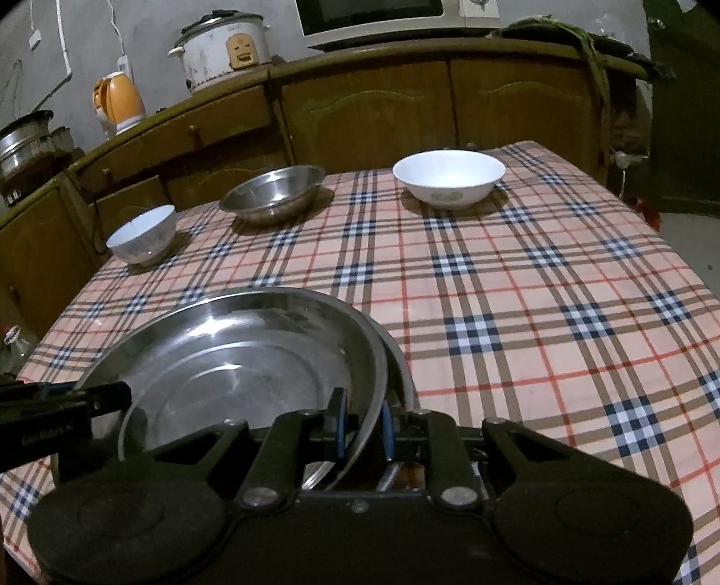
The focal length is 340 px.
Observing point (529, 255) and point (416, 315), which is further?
point (529, 255)

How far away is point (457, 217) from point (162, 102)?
4.390 ft

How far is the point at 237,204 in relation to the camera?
0.504 m

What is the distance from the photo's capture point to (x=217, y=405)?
0.611ft

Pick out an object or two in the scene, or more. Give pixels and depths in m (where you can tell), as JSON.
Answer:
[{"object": "wooden cabinet", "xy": [367, 104], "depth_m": 0.658}, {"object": "orange kettle", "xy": [118, 102], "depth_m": 0.746}, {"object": "microwave", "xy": [381, 15]}, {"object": "white rice cooker", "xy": [225, 48], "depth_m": 0.701}]

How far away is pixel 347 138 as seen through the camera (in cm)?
70.7

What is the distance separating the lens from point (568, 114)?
59.1 centimetres

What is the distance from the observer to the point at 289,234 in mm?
443

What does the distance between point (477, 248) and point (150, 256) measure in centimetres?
45.5

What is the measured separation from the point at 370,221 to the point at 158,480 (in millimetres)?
406

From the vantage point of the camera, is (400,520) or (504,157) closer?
(400,520)

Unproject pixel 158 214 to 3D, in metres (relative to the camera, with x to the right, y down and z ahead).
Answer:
(-0.341, -0.139, 0.501)

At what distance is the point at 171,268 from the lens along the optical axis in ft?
1.477

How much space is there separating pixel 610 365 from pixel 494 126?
0.626m

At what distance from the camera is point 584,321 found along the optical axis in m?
0.231

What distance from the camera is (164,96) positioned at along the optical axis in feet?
3.482

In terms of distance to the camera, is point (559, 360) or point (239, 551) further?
point (559, 360)

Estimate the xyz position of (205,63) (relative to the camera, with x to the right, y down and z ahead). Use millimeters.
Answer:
(-422, -642, 717)
